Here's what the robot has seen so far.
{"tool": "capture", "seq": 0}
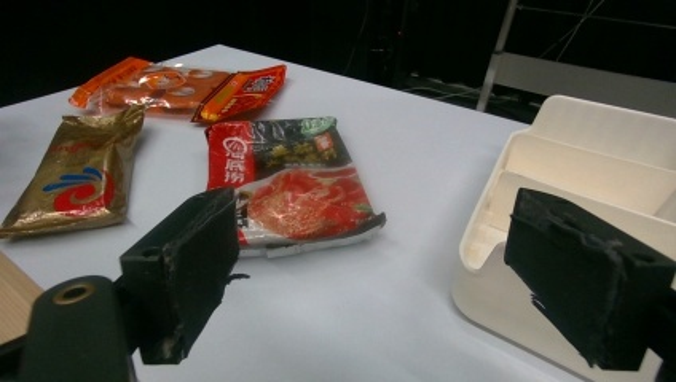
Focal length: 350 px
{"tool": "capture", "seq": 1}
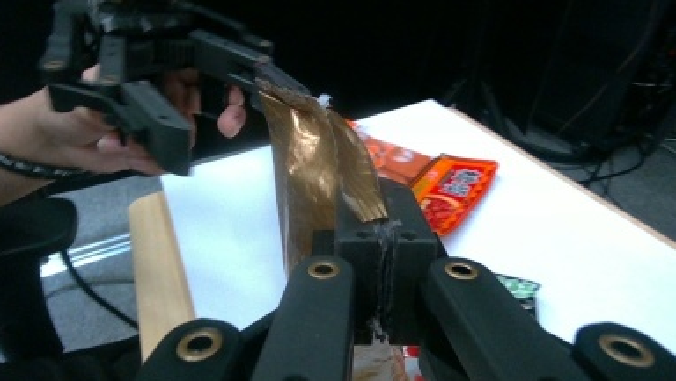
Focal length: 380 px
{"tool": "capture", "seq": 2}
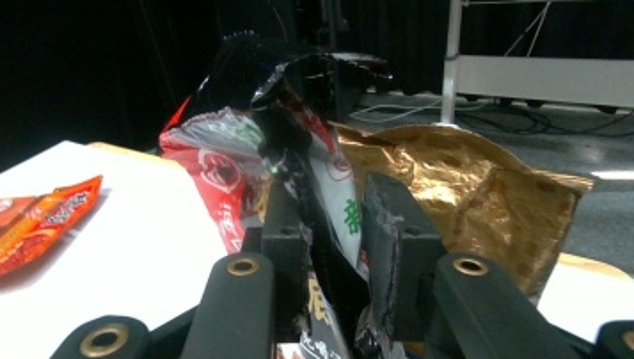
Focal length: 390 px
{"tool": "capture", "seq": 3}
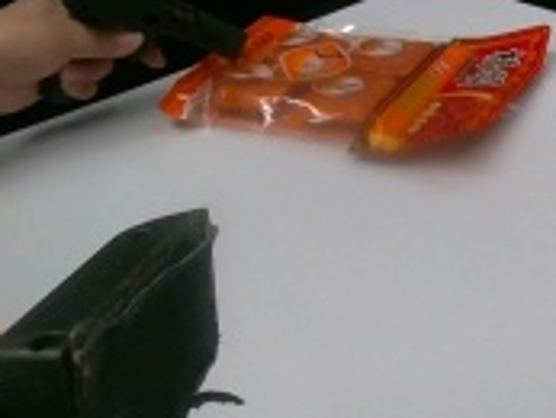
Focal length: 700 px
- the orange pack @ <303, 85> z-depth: 526 mm.
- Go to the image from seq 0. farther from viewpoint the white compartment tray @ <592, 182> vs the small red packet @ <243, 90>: The small red packet.
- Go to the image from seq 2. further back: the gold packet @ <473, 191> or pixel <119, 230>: Pixel <119, 230>.
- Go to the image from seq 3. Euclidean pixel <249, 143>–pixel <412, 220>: 159 mm.
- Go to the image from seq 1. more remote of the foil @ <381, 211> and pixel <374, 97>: Pixel <374, 97>.
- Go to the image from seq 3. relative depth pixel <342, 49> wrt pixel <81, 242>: 107 mm.
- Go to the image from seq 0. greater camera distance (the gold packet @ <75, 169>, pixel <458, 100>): Pixel <458, 100>.
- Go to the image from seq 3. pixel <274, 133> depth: 513 mm.
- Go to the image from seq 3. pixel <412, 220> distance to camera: 395 mm.
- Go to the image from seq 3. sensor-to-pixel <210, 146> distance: 519 mm.
